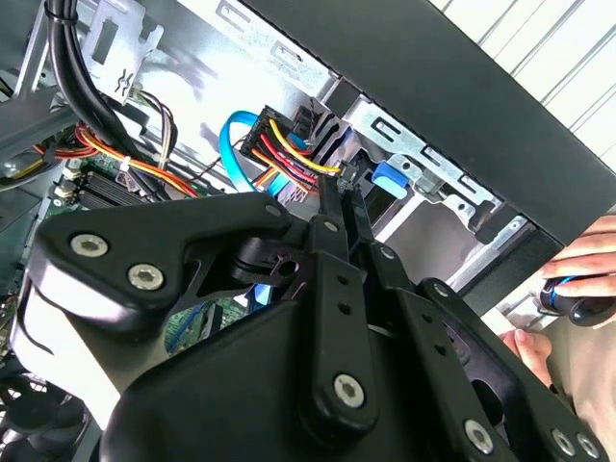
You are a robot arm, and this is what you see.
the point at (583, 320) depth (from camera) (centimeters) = 37.2
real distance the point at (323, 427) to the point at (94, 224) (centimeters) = 5.8
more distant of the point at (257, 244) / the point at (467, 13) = point at (467, 13)
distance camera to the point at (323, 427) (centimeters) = 6.0
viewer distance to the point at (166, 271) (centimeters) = 7.4
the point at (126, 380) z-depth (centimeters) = 6.4
